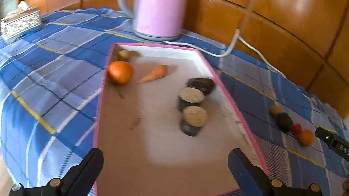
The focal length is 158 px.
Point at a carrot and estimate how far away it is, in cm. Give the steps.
Pixel: (153, 77)
Edge pixels: (138, 82), (168, 68)
Apparent size = sqrt((168 - 138)^2 + (82 - 68)^2) = 33 px
Actual size: about 5.9 cm
Depth = focal length * actual size / apparent size = 158 * 5.9 / 33 = 28.2 cm
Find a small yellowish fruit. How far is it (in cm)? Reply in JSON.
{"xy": [124, 55], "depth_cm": 28.3}
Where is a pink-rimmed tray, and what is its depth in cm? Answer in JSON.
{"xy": [231, 102], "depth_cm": 22.6}
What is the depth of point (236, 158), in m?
0.09
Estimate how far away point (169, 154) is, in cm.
17.6
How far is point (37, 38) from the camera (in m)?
0.36
